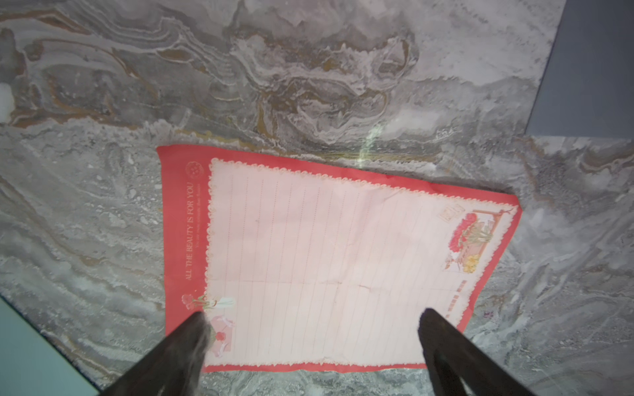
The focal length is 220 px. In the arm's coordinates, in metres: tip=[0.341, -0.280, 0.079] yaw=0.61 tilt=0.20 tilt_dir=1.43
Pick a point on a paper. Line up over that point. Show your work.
Paper: pixel (313, 254)
Going straight down, the gripper lands at: (302, 239)
Gap right in the picture ≈ 0.009 m
Gap up in the picture ≈ -0.012 m
Picture right, in the arm's axes = (cos(yaw), sin(yaw)) = (cos(0.61), sin(0.61)) = (0.820, 0.573)
Picture up, in the arm's axes = (-sin(yaw), cos(yaw)) = (-0.573, 0.820)
Move = gap right * picture right + gap up * picture up = 0.009 * (0.820, 0.573) + (-0.012) * (-0.573, 0.820) = (0.014, -0.005) m
Target = tip + move = (0.341, -0.280) + (0.014, -0.005) = (0.355, -0.285) m
Distance to move = sqrt(0.014^2 + (-0.005)^2) = 0.015 m
Lined up to begin with (within 0.02 m)? 0.015 < 0.02, so yes
